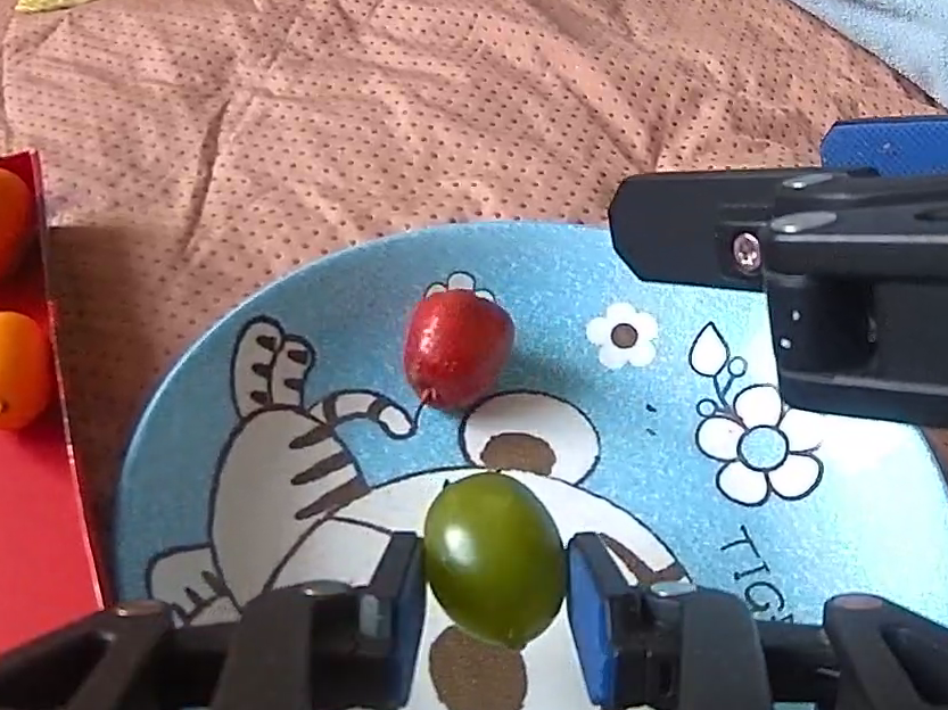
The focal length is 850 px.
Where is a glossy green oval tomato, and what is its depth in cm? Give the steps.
Position in the image: (491, 537)
Edge pixels: (443, 490), (545, 626)
Size in pixels = √((545 − 443)² + (626 − 490)²) = 170 px
True size ≈ 2.9 cm
Depth = focal length × true size / size in pixels = 850 × 2.9 / 170 = 14.5 cm
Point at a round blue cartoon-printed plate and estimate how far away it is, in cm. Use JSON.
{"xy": [282, 450], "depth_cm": 22.3}
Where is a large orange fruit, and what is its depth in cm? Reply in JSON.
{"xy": [5, 357], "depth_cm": 20.0}
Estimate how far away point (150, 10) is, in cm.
37.4
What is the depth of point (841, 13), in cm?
39.9
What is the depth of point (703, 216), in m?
0.13
